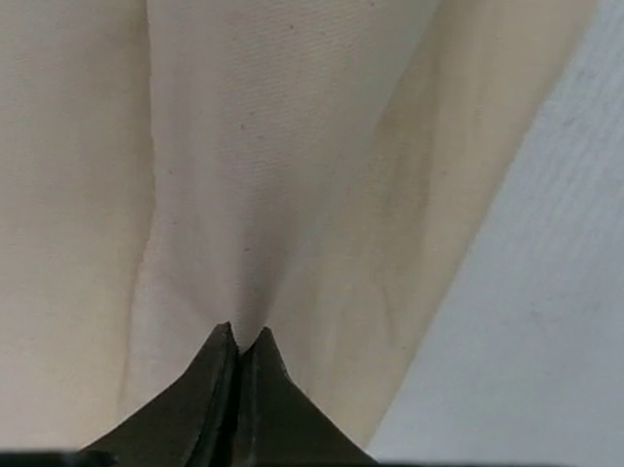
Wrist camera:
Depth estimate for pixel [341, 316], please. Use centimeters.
21.1 cm or so.
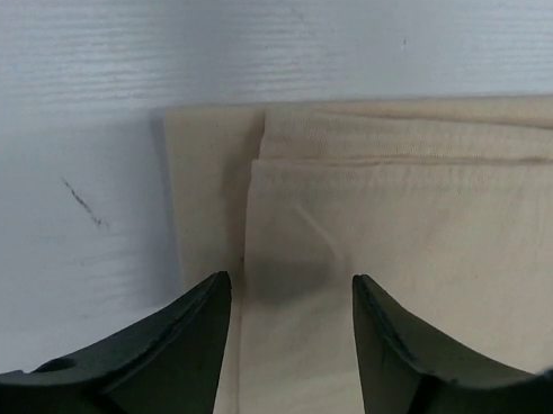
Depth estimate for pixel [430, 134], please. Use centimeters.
15.3 cm or so.
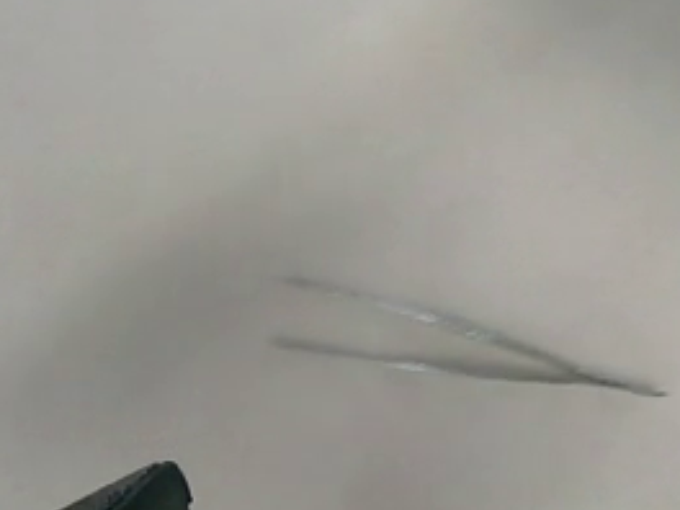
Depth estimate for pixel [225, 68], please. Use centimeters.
33.2 cm or so.
